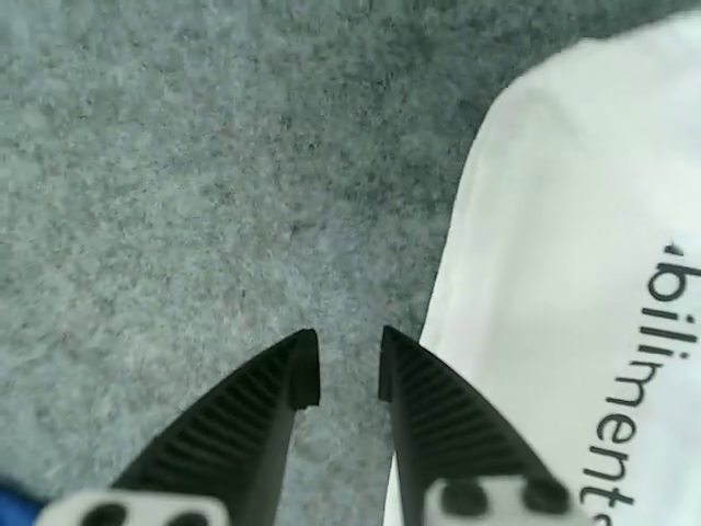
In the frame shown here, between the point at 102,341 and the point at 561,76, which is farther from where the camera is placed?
the point at 102,341

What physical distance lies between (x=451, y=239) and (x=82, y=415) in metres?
0.147

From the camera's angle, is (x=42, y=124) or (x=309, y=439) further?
(x=309, y=439)

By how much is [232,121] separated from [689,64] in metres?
0.139

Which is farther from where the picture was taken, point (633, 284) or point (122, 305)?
point (122, 305)

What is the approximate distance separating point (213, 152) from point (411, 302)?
8.3 centimetres

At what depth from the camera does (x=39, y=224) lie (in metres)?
0.164

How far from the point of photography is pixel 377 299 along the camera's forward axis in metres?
0.171

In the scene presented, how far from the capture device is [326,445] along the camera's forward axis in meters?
0.184

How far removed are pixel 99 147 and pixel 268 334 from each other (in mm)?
82

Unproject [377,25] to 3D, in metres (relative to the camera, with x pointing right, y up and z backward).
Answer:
(0.009, 0.072, -0.150)

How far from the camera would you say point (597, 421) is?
0.159 meters

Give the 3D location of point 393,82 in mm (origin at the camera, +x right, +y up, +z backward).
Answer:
(14, 56, -154)

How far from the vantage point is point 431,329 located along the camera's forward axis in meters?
0.170

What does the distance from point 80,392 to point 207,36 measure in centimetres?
13.0

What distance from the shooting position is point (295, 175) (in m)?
0.160

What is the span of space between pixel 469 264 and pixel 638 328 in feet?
0.177

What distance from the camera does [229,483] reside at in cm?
8.1

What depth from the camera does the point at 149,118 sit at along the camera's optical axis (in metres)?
0.156

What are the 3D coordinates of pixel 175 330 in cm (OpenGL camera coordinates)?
(-6.1, -2.3, -17.3)

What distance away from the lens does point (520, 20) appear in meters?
0.149
